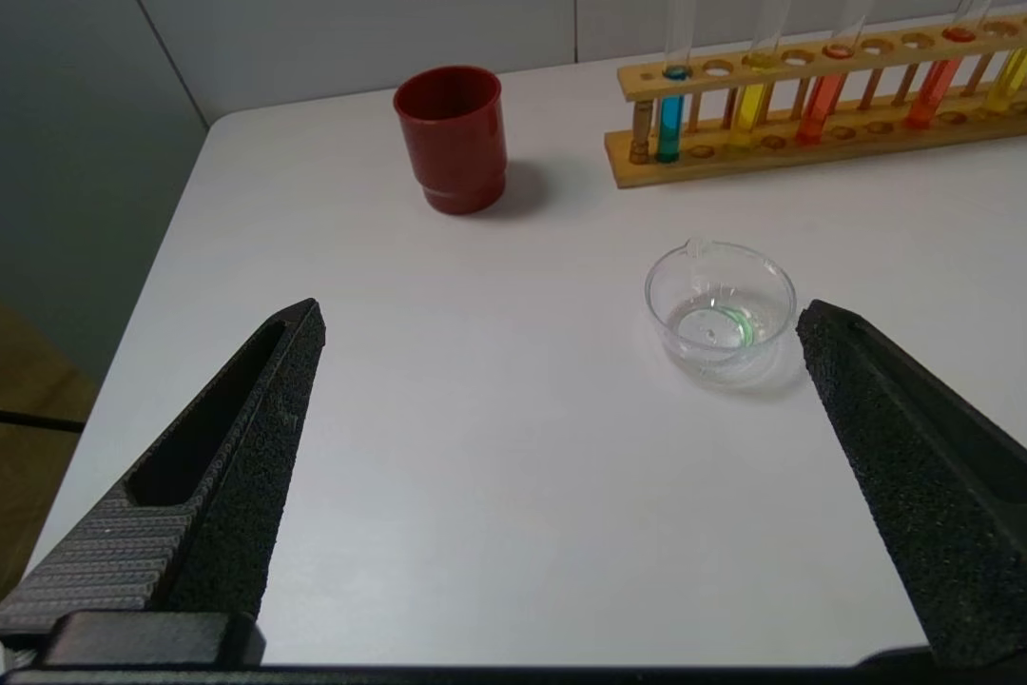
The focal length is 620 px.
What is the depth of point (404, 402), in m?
0.393
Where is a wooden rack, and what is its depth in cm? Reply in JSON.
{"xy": [865, 131], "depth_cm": 49.7}
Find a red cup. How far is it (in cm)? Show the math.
Pixel: (447, 101)
Edges: (438, 67), (481, 208)
Span in the image = √((481 − 438)² + (208 − 67)²) = 147 px
True span ≈ 11.4 cm
Depth = focal length × true span / span in the image = 620 × 11.4 / 147 = 48.1 cm
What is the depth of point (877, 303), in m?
0.404
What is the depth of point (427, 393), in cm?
39.6
